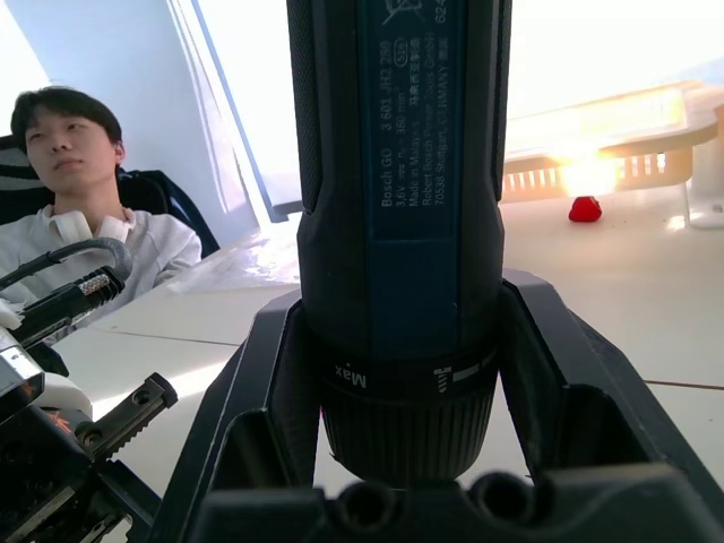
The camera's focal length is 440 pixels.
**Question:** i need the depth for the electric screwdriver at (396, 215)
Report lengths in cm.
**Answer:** The electric screwdriver at (396, 215) sits about 6.6 cm away.

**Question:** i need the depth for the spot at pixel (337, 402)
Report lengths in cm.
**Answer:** The spot at pixel (337, 402) sits about 8.5 cm away.

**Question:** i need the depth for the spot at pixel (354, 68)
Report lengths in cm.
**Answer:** The spot at pixel (354, 68) sits about 6.1 cm away.

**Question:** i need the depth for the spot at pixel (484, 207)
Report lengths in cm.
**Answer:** The spot at pixel (484, 207) sits about 6.7 cm away.

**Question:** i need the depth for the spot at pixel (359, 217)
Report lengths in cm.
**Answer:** The spot at pixel (359, 217) sits about 6.7 cm away.

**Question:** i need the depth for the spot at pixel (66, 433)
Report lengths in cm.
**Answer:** The spot at pixel (66, 433) sits about 13.8 cm away.

